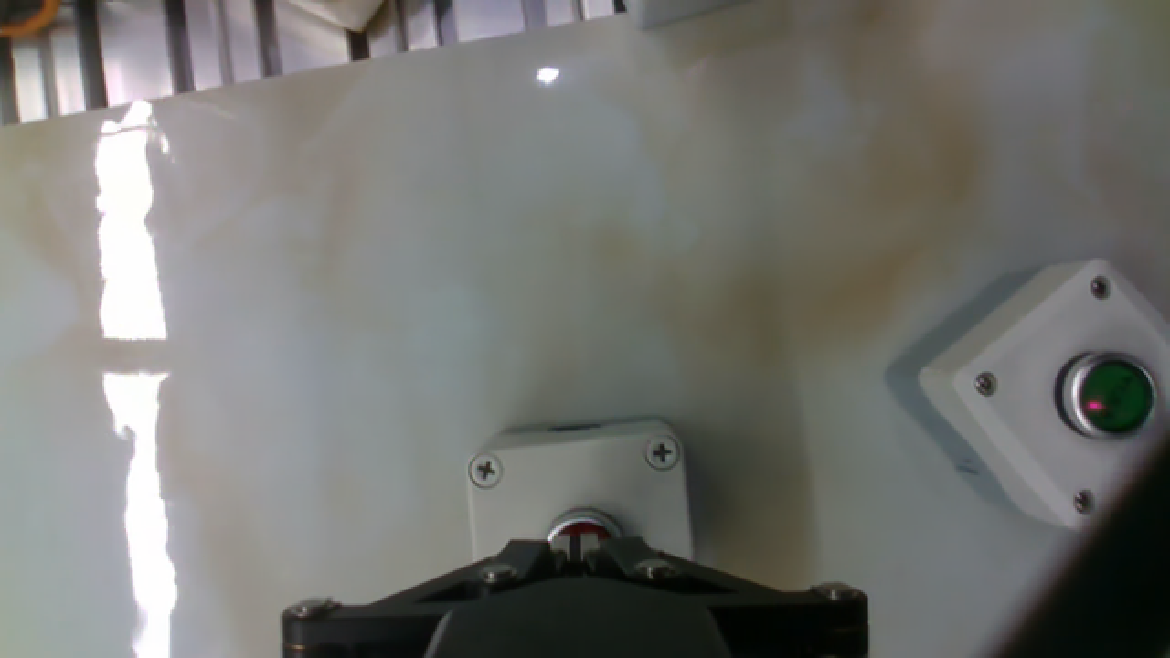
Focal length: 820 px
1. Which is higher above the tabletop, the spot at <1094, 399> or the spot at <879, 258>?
the spot at <1094, 399>
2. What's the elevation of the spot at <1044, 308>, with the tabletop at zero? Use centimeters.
approximately 7.1 centimetres
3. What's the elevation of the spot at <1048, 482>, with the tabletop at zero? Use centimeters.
approximately 7.1 centimetres
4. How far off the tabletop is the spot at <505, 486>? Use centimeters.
approximately 8.5 centimetres
